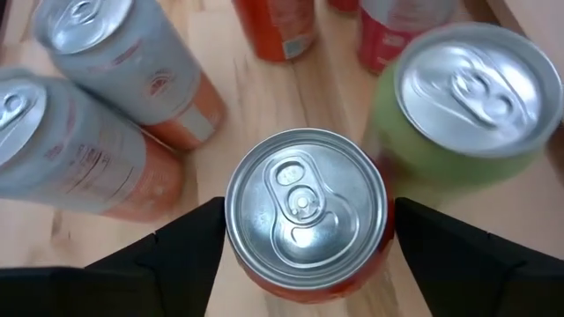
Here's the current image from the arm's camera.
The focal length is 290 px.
Suppose a pointer is wrongly resting on the red can at <397, 20> instead of the silver-topped can at <310, 206>. To fix it, should it slide right or left in the picture?
left
For someone standing opposite the camera and facing it, is the green can at <464, 118> to their right or left of the silver-topped can at <310, 206>?
left
If the items were listed from top to bottom as they appear in the image, would the orange can at <277, 20> come before the green can at <464, 118>?
yes
A laser rangefinder at the camera fires one pulse that strikes both the silver-topped can at <310, 206> and the orange can at <277, 20>. Does the reflection off the silver-topped can at <310, 206> come back later?
no
Is it false that the green can at <464, 118> is closer to the camera than the red can at <397, 20>?
no
Which way does the orange can at <277, 20> slide in the picture if it's pulled toward the red can at <397, 20>, right or left?
right
